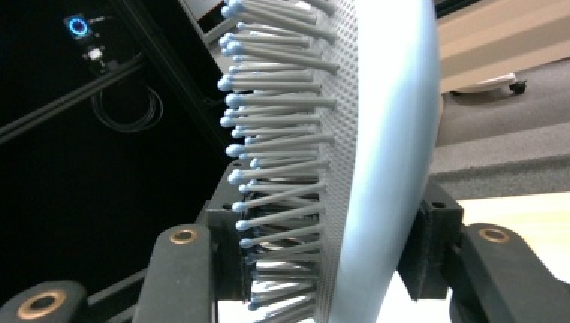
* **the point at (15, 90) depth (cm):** 110
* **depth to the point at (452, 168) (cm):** 137
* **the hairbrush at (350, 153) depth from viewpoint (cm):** 7
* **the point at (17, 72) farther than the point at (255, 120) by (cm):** 102
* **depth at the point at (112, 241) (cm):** 128
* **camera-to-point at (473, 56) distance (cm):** 114
